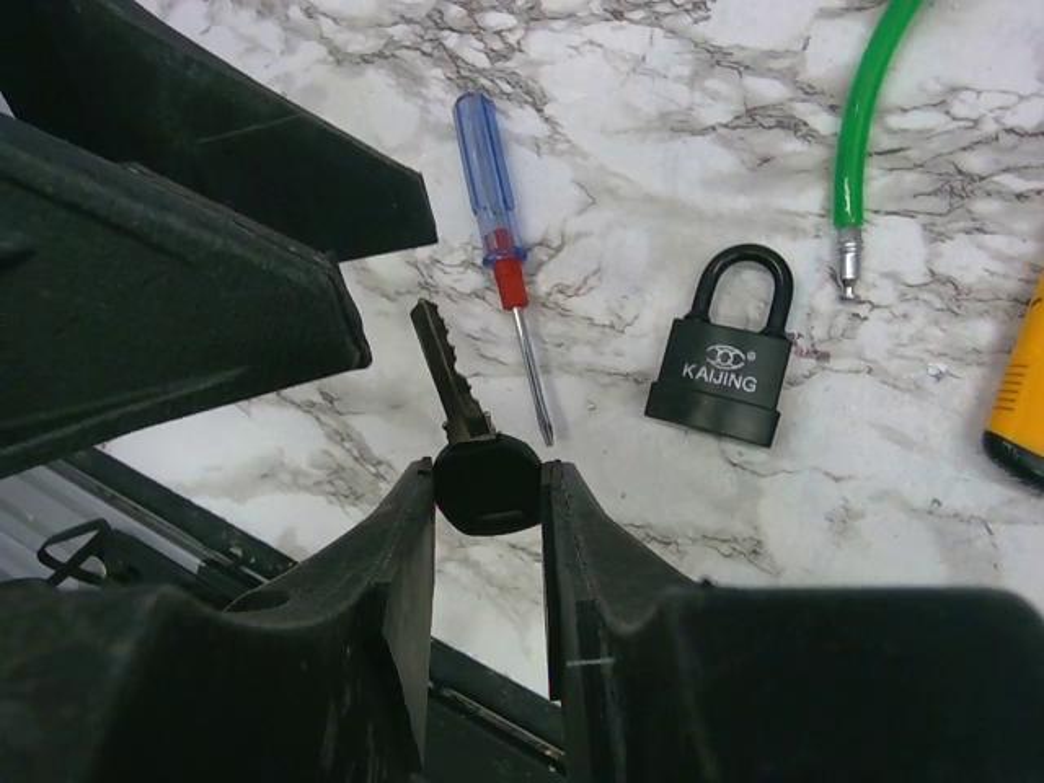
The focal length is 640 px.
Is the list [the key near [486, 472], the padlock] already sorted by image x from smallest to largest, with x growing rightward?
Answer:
yes
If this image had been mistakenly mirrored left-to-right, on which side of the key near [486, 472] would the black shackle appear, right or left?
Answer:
left
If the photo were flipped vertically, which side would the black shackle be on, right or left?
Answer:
right
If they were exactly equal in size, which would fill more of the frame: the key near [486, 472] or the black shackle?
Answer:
the key
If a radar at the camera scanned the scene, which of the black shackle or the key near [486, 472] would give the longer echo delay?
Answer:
the black shackle
